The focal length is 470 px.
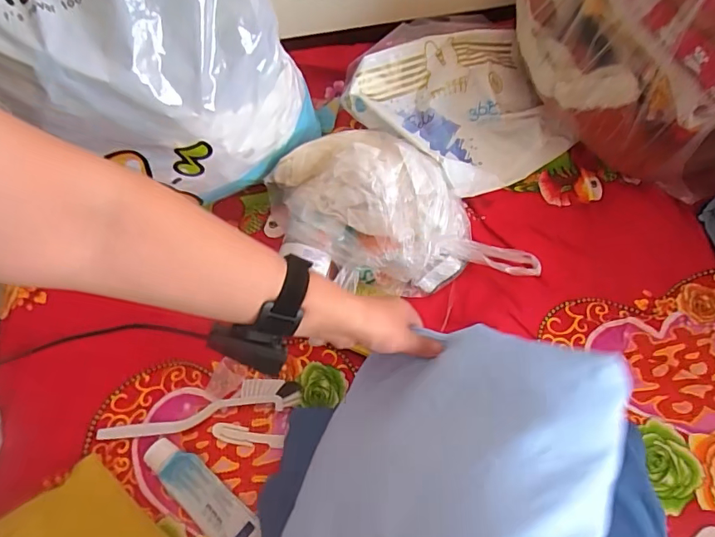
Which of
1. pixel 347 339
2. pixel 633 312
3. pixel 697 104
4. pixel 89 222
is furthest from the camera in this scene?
pixel 633 312

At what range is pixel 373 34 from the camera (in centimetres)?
75.5

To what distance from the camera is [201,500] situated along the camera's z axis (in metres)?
0.55

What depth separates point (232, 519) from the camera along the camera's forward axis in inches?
20.93

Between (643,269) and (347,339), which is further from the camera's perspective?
(643,269)

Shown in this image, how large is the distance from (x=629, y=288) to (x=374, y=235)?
353 millimetres

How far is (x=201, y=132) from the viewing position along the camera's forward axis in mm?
553

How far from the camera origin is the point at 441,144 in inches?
27.76

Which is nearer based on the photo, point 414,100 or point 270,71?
point 270,71

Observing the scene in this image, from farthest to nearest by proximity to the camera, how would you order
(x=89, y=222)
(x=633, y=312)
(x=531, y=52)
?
(x=531, y=52) → (x=633, y=312) → (x=89, y=222)

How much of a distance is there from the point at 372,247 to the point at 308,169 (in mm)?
146

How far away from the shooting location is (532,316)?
613 millimetres

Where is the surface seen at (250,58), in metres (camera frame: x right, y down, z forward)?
(-0.121, -0.239, 0.539)

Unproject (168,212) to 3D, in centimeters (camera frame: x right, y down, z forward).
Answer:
(-12.6, -3.8, 32.1)

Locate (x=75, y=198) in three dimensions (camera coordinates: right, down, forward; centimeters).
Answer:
(-16.4, -4.1, 28.3)

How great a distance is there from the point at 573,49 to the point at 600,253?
28.3cm

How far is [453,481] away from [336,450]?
0.422ft

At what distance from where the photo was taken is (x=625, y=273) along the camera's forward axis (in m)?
0.62

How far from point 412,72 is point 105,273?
0.56 meters

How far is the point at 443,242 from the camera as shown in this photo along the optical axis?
605 mm

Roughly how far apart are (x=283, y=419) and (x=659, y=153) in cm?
60.8

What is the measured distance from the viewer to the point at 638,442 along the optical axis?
50.7cm

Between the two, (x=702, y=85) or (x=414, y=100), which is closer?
(x=702, y=85)
